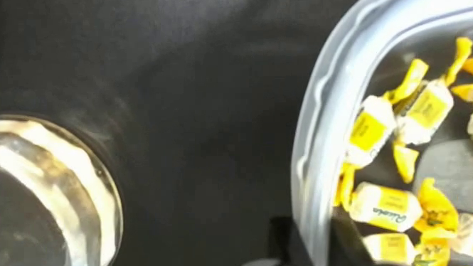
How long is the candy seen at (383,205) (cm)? 2.8 cm
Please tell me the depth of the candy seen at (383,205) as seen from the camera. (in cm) 20.7 cm
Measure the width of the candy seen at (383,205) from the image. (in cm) 1.6 cm
